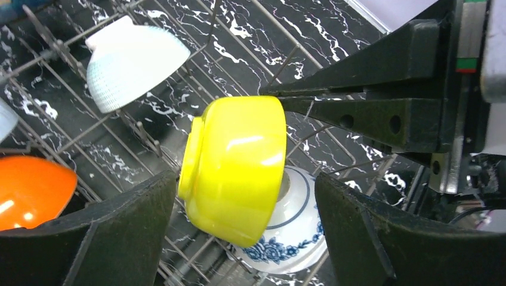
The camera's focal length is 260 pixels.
Q1. Is the glossy yellow round bowl at (233, 167) small enough across to fit a 1.7 inches opening? (Y/N)
A1. N

Q2. Is the white bowl at (139, 55) small enough across to fit a 2.5 inches opening? (Y/N)
A2. N

Q3. The orange bowl at (37, 182) is how far from the glossy yellow round bowl at (233, 167)? In inches, please.
A3. 7.3

Q4. What does the glossy yellow round bowl at (233, 167) measure lengthwise? In inches, please.
A4. 3.6

Q5. Now determine: the glossy yellow round bowl at (233, 167) or the white bowl at (139, 55), which is farther from the camera?
A5. white bowl

Q6. How far from the camera would you say the orange bowl at (37, 182) is? In inches, please.
A6. 8.5

